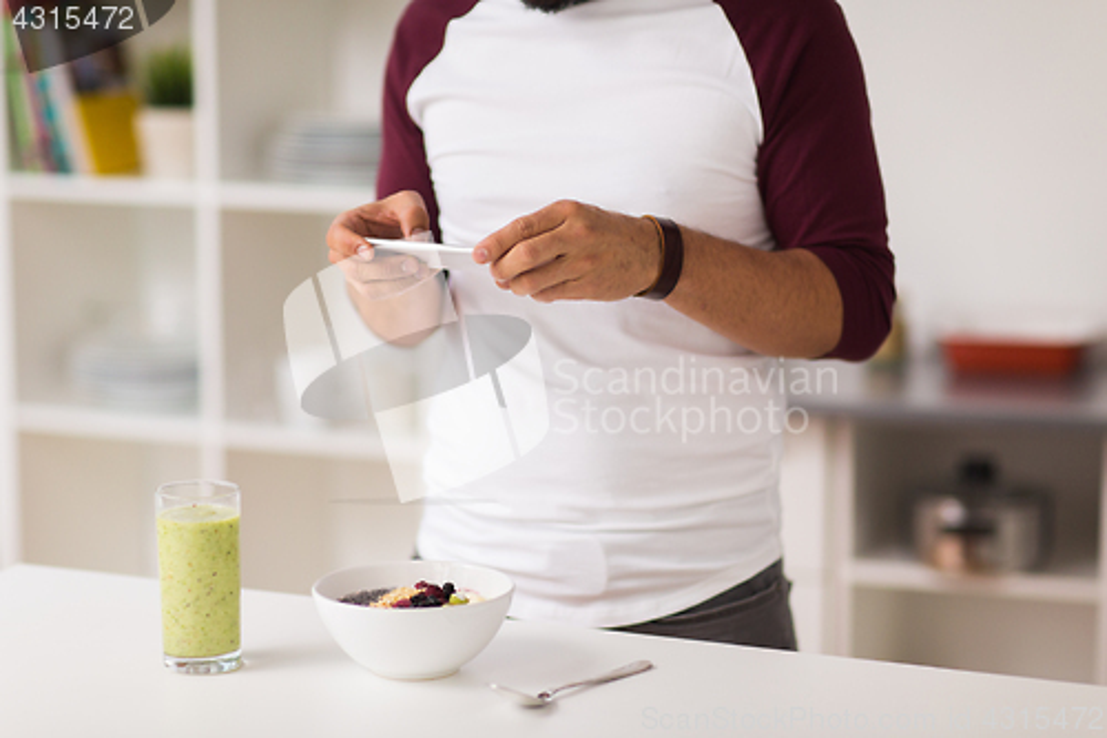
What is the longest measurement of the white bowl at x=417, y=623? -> close to 0.14 meters
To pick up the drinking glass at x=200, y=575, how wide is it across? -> Something like 0.06 meters.
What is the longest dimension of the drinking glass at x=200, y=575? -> Probably 0.15 meters.
